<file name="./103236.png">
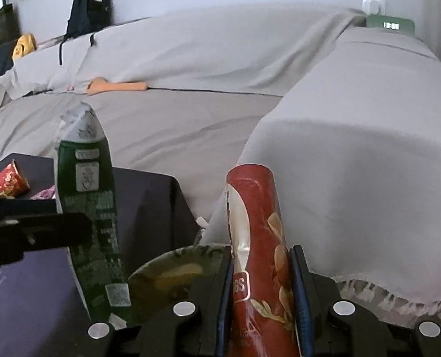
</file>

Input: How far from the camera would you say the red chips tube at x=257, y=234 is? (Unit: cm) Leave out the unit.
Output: 9.8
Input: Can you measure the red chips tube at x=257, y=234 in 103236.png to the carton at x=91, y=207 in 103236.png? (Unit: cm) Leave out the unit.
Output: 10.3
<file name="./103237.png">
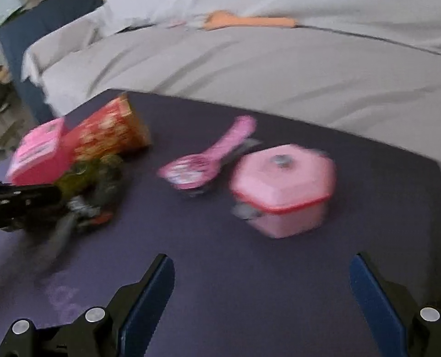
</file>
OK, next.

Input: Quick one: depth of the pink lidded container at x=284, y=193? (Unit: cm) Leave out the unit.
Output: 17.0
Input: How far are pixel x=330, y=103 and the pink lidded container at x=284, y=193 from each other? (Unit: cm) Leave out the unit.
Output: 25.8
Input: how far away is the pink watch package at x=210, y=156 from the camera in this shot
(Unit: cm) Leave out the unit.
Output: 24.8
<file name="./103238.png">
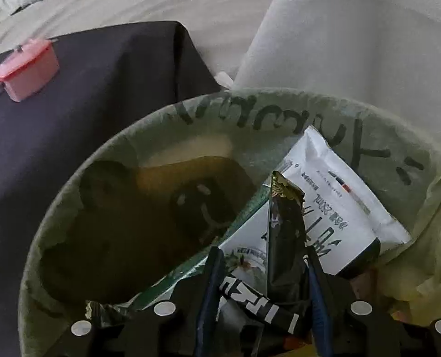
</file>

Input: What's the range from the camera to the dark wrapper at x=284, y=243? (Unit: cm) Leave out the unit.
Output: 10.2
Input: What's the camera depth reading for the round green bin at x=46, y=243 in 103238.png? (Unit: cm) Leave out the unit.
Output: 11.0
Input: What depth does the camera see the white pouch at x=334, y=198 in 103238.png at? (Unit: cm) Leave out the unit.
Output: 12.3
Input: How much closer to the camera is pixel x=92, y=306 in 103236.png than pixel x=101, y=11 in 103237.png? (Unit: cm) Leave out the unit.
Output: 143.6
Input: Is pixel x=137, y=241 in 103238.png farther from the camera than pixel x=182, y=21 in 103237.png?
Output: No.
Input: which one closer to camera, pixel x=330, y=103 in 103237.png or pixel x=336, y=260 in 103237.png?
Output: pixel x=336, y=260 in 103237.png
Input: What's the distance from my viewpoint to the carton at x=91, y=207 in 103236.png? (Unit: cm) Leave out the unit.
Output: 15.2
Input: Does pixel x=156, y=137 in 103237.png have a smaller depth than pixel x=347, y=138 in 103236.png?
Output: No.
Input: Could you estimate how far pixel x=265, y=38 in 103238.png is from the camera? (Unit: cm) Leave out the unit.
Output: 16.1
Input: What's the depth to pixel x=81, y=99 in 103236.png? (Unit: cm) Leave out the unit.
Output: 112.2
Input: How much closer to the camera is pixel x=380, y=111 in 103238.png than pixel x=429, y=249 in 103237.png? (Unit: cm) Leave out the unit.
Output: 2.9
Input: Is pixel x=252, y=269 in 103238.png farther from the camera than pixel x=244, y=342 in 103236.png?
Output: Yes.
